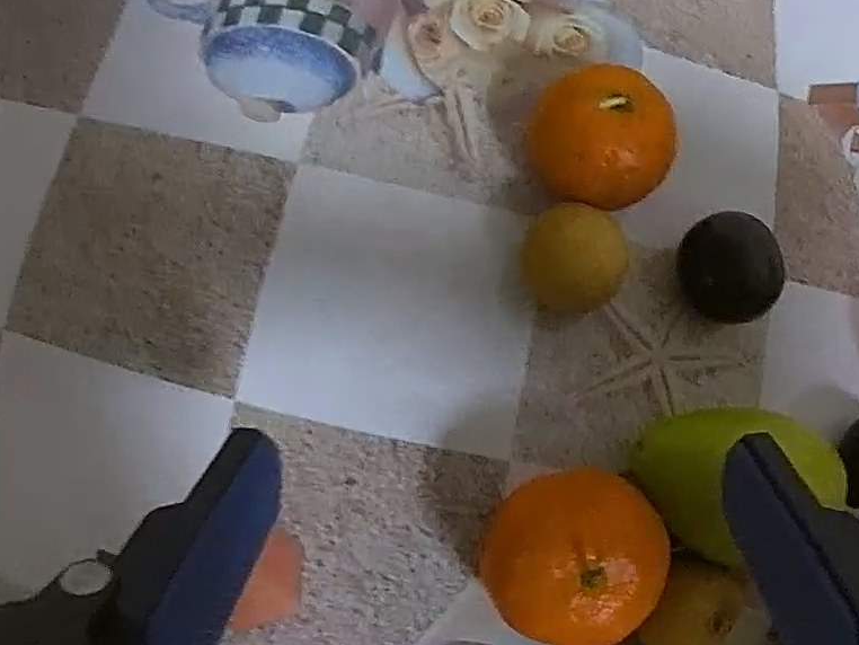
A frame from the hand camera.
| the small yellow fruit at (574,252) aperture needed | 2.4 centimetres |
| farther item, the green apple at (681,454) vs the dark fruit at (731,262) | the dark fruit |
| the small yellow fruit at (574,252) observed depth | 15.6 centimetres |
